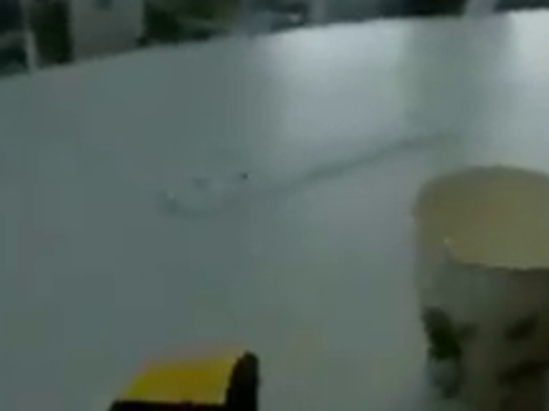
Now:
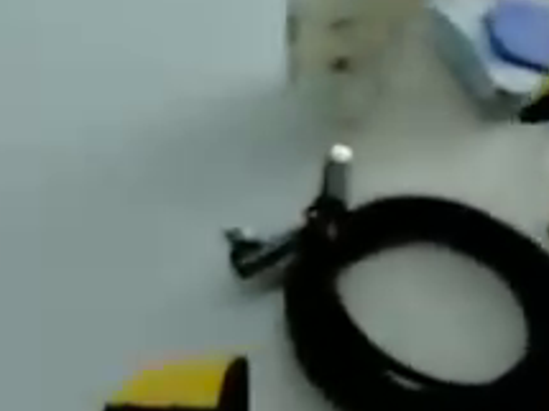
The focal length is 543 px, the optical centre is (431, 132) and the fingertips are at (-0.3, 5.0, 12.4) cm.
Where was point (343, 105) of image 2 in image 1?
[519, 406]
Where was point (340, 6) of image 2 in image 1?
[516, 307]
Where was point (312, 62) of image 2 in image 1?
[483, 374]
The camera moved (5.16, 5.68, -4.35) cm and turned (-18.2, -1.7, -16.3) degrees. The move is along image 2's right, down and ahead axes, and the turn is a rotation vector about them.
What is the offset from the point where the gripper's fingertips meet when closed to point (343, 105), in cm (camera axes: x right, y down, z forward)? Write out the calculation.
Same point in image 1: (519, 406)
Lens distortion: too large to triangulate
Depth by eye ≈ 23.8 cm
Right of the camera = (x - centre x) * depth / focal length = (343 - 431) * 23.8 / 543 = -3.9 cm
Down from the camera = (y - centre y) * depth / focal length = (105 - 132) * 23.8 / 543 = -1.2 cm
From the fingertips = (right, down, depth) - fingertips = (-3.9, -1.2, 23.8) - (-0.3, 5.0, 12.4) = (-3.6, -6.2, 11.4) cm
Between the fingers? no
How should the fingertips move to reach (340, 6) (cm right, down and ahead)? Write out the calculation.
Same point in image 1: (516, 307)
Lens distortion: small
With the camera's turn undone = (516, 307) rotated by (18.2, 1.7, 16.3) degrees = (501, 149)
Shift in x = 501 - 340 = 161 px
Pixels from centre = 501 - 431 = 70 px
Depth = (focal length * move right - pixels from centre * move ahead) / shift = (543 * 5.16 - 70 * (-4.35)) / 161 = (2801.88 - (-304.5)) / 161 = 3106.38 / 161 = 19.3 cm
Right of the camera = (x - centre x) * depth / focal length = (340 - 431) * 19.3 / 543 = -3.2 cm
Down from the camera = (y - centre y) * depth / focal length = (6 - 132) * 19.3 / 543 = -4.5 cm
From the fingertips = (right, down, depth) - fingertips = (-3.2, -4.5, 19.3) - (-0.3, 5.0, 12.4) = (-2.9, -9.5, 6.9) cm
Between the fingers? no
